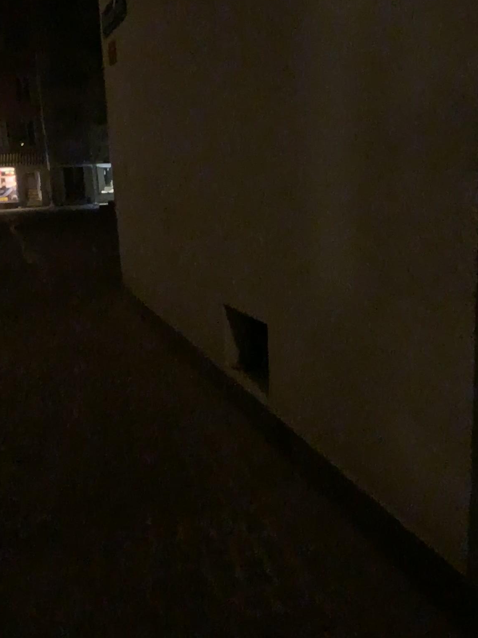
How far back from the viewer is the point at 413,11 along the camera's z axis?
1887 mm

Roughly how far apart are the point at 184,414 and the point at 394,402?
170 cm

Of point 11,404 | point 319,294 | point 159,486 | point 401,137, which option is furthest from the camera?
point 11,404

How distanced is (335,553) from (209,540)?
47 centimetres

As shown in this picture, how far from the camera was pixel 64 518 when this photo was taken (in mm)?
2700

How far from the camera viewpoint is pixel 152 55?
456 cm

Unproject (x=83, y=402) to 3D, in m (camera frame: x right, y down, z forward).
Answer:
(-0.91, 0.49, 3.94)

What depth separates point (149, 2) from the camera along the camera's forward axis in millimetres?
4477

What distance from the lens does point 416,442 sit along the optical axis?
2.12 m

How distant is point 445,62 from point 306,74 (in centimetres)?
83

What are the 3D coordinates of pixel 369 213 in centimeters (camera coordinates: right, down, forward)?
(44, -35, 223)

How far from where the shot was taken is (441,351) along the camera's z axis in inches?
76.6

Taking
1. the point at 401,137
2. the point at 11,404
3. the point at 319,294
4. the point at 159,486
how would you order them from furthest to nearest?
the point at 11,404 > the point at 159,486 > the point at 319,294 > the point at 401,137

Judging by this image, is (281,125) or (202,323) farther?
(202,323)

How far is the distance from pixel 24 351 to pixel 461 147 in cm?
392

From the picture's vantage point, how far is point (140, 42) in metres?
4.85

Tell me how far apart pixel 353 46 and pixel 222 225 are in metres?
1.57

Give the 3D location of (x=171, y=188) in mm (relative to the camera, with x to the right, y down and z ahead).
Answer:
(-446, -868, 4442)

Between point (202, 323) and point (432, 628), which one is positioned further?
point (202, 323)

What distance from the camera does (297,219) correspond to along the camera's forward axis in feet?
9.08

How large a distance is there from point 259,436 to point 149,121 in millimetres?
2601

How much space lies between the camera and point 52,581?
2.31 metres

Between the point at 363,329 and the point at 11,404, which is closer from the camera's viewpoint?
the point at 363,329
